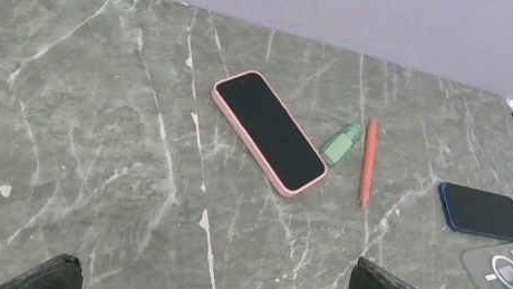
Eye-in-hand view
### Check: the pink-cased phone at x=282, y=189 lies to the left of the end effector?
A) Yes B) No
B

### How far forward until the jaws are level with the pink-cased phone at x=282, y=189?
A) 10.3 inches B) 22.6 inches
A

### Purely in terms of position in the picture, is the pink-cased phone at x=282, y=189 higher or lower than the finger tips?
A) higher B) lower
A

